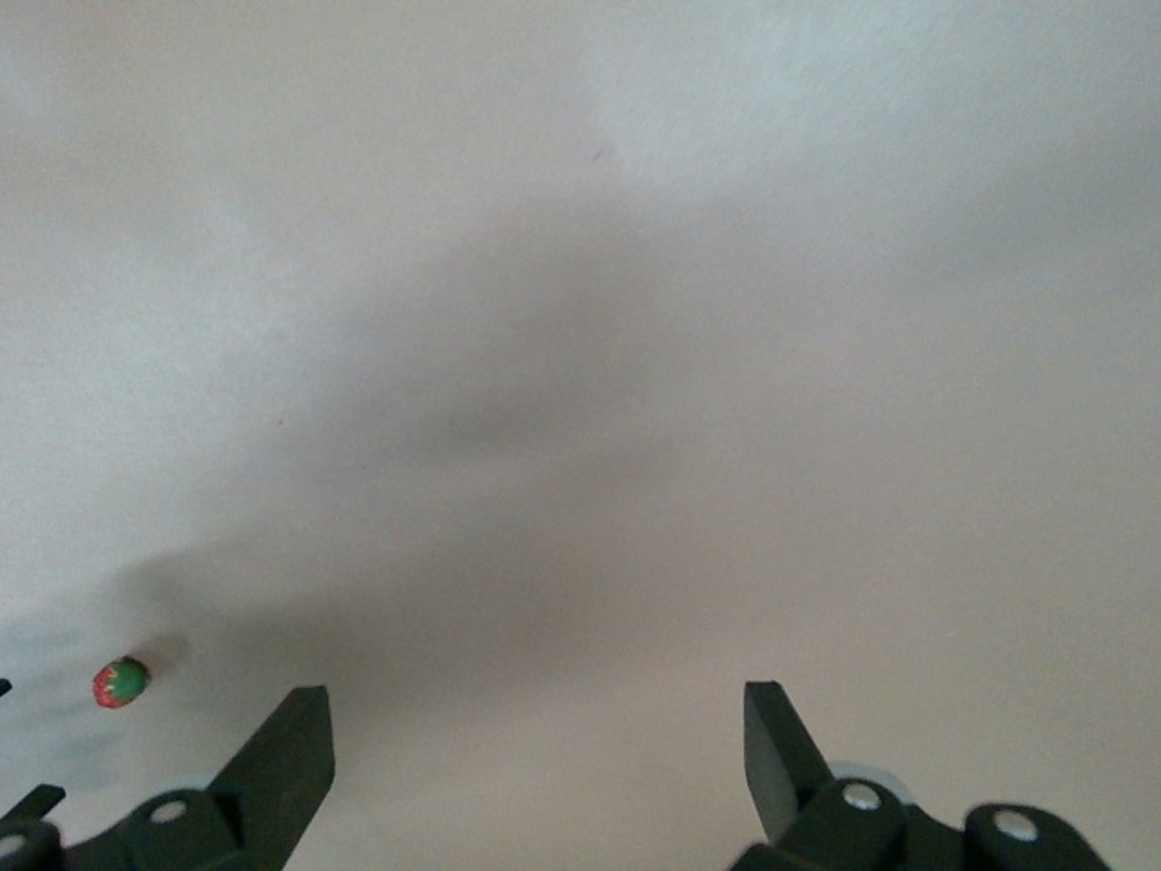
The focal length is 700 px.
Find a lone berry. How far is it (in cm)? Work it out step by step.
Position in the image: (120, 681)
Edges: (103, 667), (135, 699)
Apparent size = sqrt((135 - 103)^2 + (699 - 667)^2) = 45 px
Real size: about 3.2 cm
Distance = focal length * real size / apparent size = 700 * 3.2 / 45 = 49.8 cm
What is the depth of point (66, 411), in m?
0.443
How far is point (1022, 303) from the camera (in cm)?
36.0
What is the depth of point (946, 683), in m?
0.450
